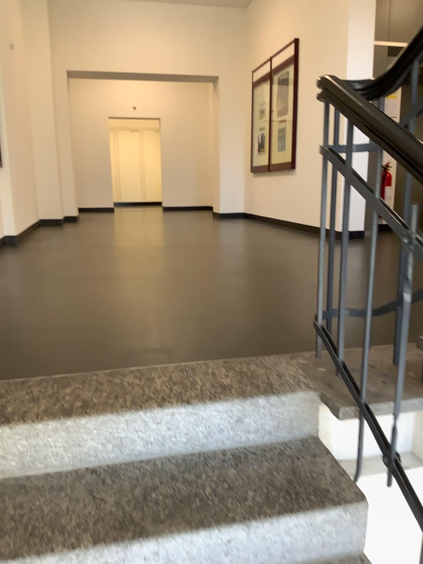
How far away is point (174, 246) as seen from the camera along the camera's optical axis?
4504 mm

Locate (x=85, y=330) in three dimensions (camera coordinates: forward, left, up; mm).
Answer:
(2082, 551, -242)

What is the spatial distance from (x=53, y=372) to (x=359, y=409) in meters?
1.01

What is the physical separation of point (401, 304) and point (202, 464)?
71cm

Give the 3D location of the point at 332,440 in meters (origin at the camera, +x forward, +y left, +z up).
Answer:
(1.48, -0.38, -0.52)

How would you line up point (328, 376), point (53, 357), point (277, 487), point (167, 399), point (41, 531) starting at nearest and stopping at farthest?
point (41, 531)
point (277, 487)
point (167, 399)
point (328, 376)
point (53, 357)

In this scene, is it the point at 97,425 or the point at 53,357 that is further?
the point at 53,357

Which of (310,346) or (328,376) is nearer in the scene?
(328,376)

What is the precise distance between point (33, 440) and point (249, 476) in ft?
1.97

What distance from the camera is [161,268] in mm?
3500

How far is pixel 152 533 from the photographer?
3.61 ft

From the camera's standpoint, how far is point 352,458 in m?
1.48

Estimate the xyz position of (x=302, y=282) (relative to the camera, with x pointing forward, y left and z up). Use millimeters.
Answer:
(3059, -592, -40)

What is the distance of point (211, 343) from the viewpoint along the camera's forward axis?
74.4 inches

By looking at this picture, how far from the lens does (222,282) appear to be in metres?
3.05

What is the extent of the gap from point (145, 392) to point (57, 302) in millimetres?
1310

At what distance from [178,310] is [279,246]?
2294 mm

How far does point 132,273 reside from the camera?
3363 mm

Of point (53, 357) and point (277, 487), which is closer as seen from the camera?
point (277, 487)

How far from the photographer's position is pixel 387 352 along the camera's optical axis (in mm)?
1775

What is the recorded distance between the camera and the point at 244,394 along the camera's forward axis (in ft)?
4.77

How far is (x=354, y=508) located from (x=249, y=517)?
28cm

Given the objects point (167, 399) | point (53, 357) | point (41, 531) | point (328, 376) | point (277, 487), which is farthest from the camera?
point (53, 357)
